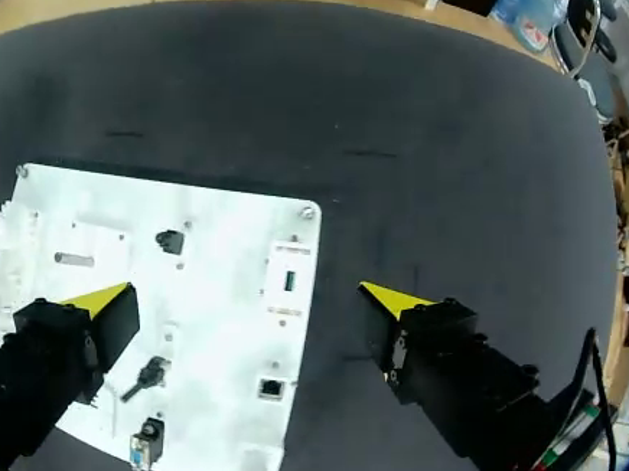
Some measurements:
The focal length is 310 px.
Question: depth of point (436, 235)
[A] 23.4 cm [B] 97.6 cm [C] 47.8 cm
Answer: A

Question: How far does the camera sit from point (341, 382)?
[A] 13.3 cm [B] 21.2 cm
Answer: B

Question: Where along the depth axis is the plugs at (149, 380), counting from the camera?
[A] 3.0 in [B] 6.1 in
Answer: B

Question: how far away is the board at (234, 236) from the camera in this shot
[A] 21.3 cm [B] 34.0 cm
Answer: A

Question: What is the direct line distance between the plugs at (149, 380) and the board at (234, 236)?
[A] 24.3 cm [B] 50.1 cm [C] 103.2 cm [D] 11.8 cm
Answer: D

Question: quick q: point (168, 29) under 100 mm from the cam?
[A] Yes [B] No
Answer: B

